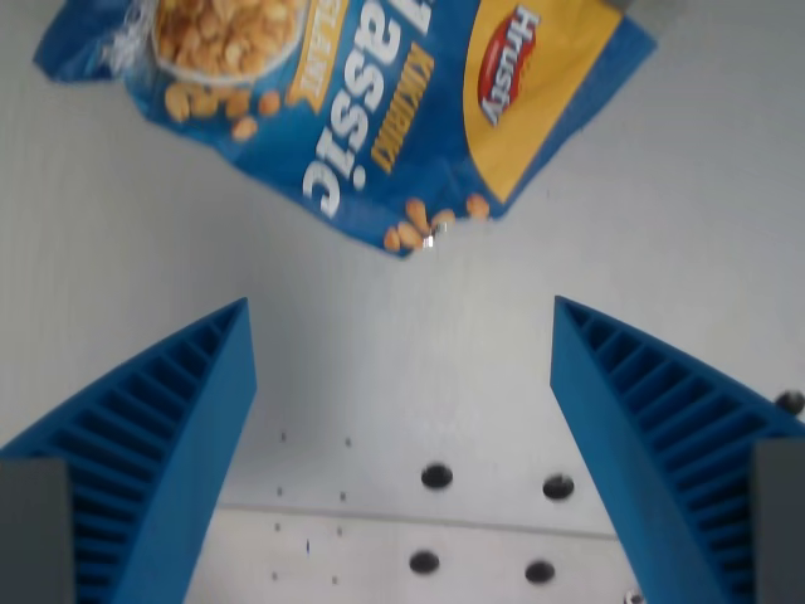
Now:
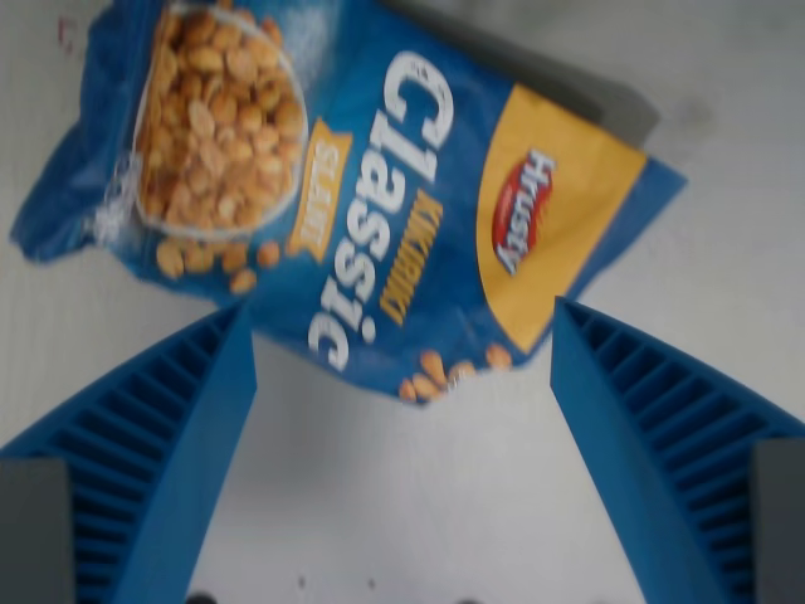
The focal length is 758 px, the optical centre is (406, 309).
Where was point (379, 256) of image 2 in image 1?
[372, 107]
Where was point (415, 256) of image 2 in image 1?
[406, 107]
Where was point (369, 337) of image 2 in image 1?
[359, 185]
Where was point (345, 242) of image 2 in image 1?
[341, 92]
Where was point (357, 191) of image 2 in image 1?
[356, 42]
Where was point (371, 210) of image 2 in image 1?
[368, 61]
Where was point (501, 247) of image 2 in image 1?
[485, 99]
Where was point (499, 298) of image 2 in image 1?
[482, 150]
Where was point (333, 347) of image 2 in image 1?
[326, 195]
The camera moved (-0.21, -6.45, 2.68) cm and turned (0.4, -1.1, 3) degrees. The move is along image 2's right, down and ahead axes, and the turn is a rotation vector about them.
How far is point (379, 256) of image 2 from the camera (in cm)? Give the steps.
In image 1: (372, 107)
Lens distortion: small
Without the rotation = (372, 107) rotated by (-0.4, 1.1, -3) degrees = (376, 114)
Shift in y = 114 - 256 = -142 px
Pixels from centre = 114 - 309 = -195 px
Depth = (focal length * move down - pixels from centre * move ahead) / shift = (758 * (-6.45) - (-195) * 2.68) / (-142) = (-4889.1 - (-522.6)) / (-142) = -4366.5 / (-142) = 30.8 cm
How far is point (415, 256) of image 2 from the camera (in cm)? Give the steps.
In image 1: (406, 107)
Lens distortion: small
Without the rotation = (406, 107) rotated by (-0.4, 1.1, -3) degrees = (410, 113)
Shift in y = 113 - 256 = -143 px
Pixels from centre = 113 - 309 = -196 px
Depth = (focal length * move down - pixels from centre * move ahead) / shift = (758 * (-6.45) - (-196) * 2.68) / (-143) = (-4889.1 - (-525.28)) / (-143) = -4363.82 / (-143) = 30.5 cm
